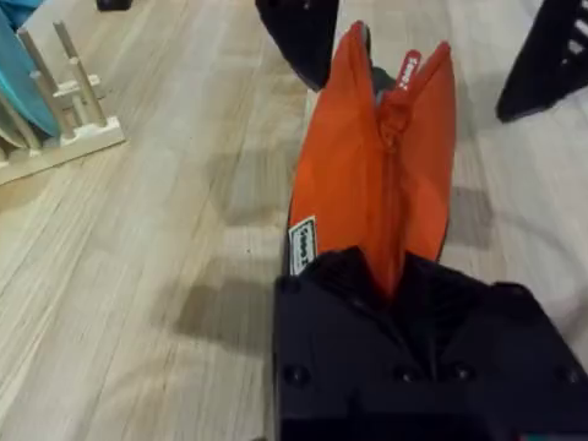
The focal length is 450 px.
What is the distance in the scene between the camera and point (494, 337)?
0.127 meters

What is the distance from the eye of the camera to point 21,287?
0.271 m

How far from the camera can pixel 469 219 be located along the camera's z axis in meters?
0.309

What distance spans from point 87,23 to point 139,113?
0.173 meters

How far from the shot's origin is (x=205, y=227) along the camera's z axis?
302 millimetres

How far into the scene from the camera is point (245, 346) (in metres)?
0.251

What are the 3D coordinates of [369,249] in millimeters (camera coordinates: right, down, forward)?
(32, 12, 194)

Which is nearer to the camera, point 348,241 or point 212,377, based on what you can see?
point 348,241

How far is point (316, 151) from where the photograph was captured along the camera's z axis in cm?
23.9

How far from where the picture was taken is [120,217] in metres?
0.307

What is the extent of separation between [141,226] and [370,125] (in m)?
0.173

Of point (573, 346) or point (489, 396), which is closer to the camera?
point (489, 396)

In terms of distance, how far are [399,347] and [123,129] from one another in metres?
0.314

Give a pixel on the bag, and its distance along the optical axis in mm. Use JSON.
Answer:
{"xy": [374, 172], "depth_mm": 205}

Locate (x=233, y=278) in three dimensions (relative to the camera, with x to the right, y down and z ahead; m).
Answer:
(-0.038, 0.037, 0.277)

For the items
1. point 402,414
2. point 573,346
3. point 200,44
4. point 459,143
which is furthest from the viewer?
point 200,44

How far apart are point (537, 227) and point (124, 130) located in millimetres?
316

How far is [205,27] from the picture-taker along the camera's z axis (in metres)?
0.460
